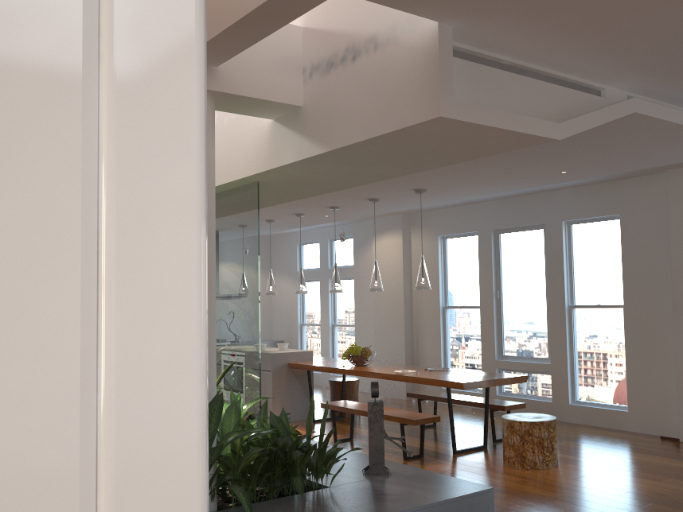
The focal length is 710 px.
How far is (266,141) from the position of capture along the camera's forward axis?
4451mm

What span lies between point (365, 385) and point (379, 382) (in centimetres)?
52

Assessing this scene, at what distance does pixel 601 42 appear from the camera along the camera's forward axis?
3.53 meters

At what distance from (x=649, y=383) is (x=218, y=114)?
207 inches

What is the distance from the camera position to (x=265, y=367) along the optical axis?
854 centimetres

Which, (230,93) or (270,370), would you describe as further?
(270,370)

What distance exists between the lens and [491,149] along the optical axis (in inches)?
154

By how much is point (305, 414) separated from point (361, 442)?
5.27 feet

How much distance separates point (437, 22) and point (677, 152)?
302cm

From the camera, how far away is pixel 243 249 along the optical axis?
16.3 feet

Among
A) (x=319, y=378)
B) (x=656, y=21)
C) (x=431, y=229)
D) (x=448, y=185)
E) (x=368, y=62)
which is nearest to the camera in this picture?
(x=656, y=21)

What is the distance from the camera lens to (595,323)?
7.98 m

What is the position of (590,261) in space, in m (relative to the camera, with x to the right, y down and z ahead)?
(2.85, 0.06, 8.10)

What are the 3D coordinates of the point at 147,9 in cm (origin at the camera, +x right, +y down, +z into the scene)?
(-5, -7, 19)

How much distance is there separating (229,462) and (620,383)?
5.46 meters

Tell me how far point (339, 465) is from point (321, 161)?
1.97 meters

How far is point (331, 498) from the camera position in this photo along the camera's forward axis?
3.81 m

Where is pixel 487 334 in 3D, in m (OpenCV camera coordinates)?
(1.89, 1.02, 9.16)

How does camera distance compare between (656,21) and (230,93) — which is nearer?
(656,21)

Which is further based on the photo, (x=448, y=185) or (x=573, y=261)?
(x=573, y=261)

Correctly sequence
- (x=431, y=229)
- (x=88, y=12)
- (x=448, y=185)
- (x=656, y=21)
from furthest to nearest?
1. (x=431, y=229)
2. (x=448, y=185)
3. (x=656, y=21)
4. (x=88, y=12)

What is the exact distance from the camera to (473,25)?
327cm

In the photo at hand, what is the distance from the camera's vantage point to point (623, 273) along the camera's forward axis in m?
7.63
